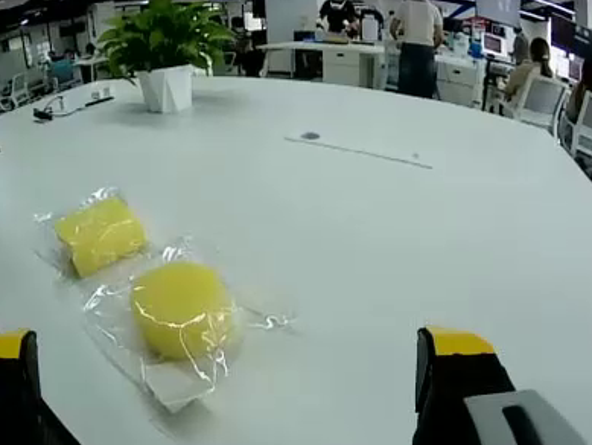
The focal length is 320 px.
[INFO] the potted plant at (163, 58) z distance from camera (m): 0.691
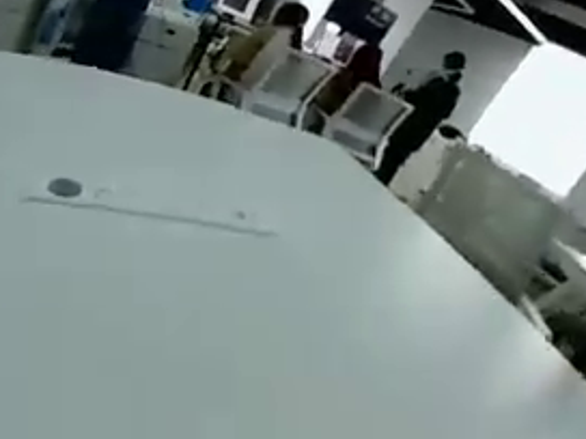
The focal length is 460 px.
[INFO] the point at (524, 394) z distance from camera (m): 0.447
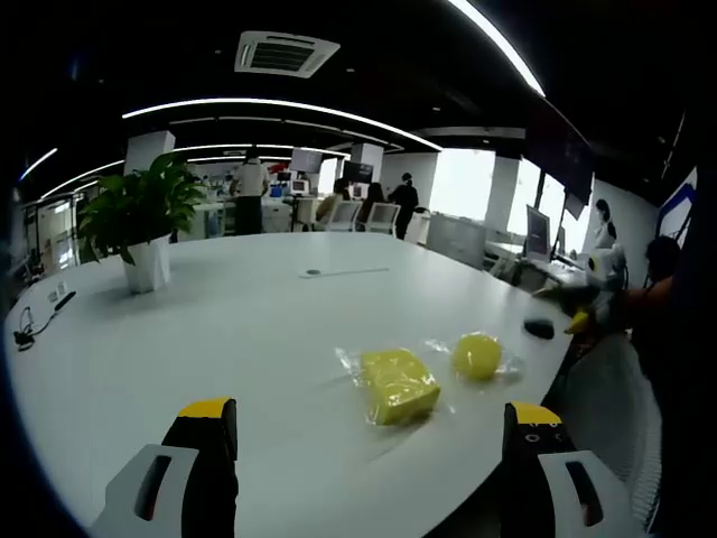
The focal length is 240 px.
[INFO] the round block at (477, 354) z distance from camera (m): 0.317
